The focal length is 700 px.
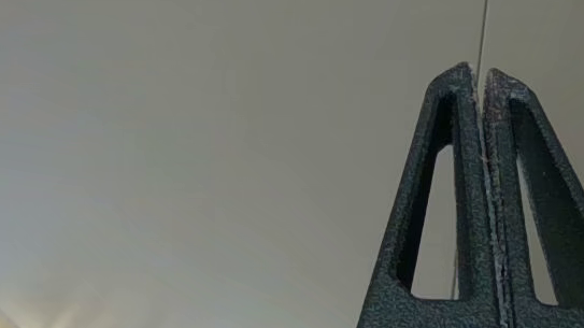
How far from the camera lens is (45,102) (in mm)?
470

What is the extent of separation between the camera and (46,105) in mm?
475

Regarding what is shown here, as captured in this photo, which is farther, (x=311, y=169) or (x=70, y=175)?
(x=70, y=175)

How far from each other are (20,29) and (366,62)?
0.201 metres

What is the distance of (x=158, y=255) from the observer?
1.980ft

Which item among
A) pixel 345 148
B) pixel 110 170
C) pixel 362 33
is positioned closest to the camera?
pixel 362 33

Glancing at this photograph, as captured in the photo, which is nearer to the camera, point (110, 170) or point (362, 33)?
point (362, 33)

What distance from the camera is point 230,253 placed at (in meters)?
0.562

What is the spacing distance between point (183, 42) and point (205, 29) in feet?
0.063

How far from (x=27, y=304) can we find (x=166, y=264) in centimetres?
25.7

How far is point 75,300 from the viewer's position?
746 mm

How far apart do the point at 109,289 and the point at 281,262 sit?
0.217m

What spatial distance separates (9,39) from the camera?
1.410 feet

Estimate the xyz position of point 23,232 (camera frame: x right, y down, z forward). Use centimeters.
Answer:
(-22.2, 5.6, 64.7)

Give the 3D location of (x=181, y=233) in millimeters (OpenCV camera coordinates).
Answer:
(-80, 52, 560)

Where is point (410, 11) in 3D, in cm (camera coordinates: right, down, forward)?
(5.4, -7.0, 31.3)

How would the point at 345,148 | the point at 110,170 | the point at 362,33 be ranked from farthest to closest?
the point at 110,170
the point at 345,148
the point at 362,33

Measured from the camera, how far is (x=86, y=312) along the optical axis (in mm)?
761

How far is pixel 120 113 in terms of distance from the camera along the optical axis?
1.494ft

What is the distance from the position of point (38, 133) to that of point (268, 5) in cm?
23.4

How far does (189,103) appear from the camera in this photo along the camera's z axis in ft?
1.392

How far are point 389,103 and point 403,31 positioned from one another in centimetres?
5.3
